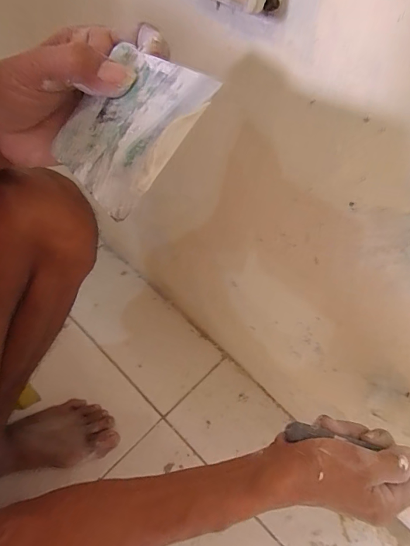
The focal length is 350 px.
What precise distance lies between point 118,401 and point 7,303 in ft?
1.069

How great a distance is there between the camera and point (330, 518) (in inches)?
19.42

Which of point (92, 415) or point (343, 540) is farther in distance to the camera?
point (92, 415)

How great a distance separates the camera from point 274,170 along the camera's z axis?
0.309 m

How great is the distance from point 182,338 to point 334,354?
351 mm

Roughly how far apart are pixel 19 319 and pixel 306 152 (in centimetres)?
30.9

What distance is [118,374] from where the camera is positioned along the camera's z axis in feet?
2.077

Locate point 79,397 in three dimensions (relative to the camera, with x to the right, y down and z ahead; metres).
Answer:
(-0.211, 0.212, 0.598)

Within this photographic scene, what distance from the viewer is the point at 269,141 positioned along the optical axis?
29.5 centimetres

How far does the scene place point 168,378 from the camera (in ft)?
2.066

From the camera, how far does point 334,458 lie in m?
0.271

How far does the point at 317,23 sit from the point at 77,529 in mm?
399

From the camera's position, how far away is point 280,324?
1.471ft

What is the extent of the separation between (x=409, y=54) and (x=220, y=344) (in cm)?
53.5

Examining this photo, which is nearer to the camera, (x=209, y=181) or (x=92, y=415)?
(x=209, y=181)

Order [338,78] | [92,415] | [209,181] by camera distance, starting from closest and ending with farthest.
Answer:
[338,78] < [209,181] < [92,415]

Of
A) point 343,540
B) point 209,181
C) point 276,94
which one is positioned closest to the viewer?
point 276,94

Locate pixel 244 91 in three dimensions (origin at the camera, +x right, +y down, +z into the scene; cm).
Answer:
(3.3, -15.2, 29.1)

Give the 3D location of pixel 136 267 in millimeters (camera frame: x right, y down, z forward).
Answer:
(-155, -12, 800)

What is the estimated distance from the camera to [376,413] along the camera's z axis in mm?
385

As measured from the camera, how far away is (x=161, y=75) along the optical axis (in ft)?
0.597

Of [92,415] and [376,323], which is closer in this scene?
[376,323]

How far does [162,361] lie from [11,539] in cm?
38.5
